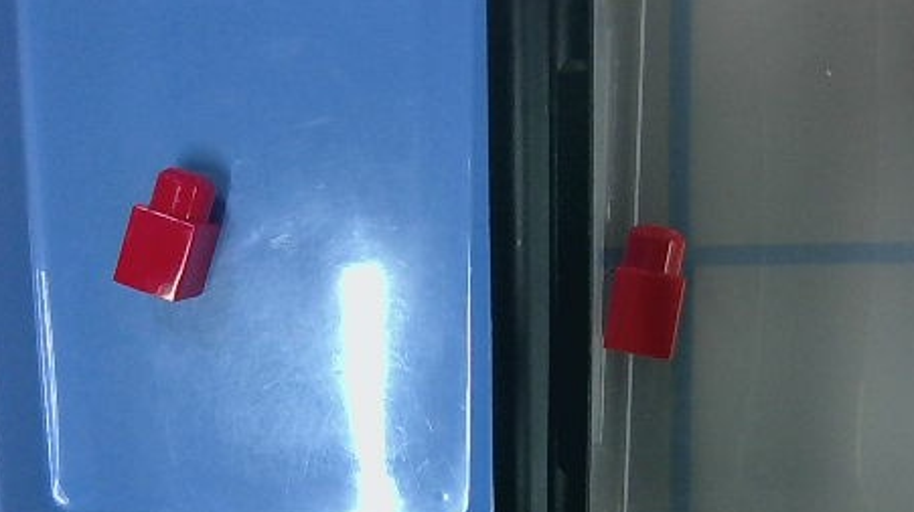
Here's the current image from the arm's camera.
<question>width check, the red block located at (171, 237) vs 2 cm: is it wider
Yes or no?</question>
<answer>Yes.</answer>
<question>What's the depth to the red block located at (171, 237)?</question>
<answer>42 cm.</answer>
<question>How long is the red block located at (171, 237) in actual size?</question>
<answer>6 cm.</answer>
